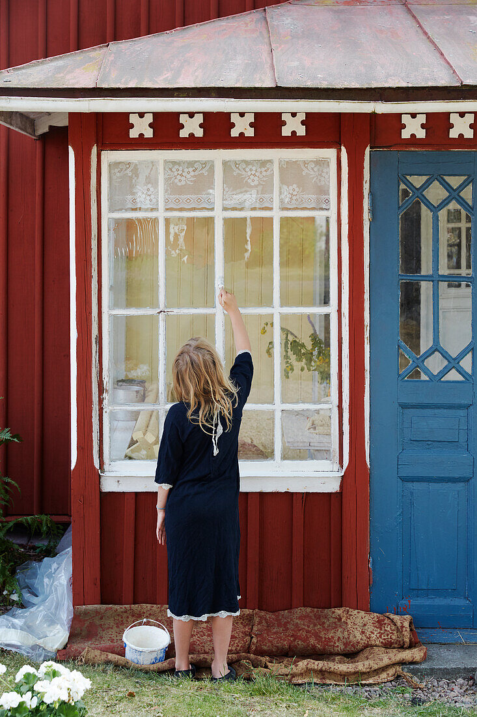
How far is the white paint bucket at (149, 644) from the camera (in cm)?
344.9
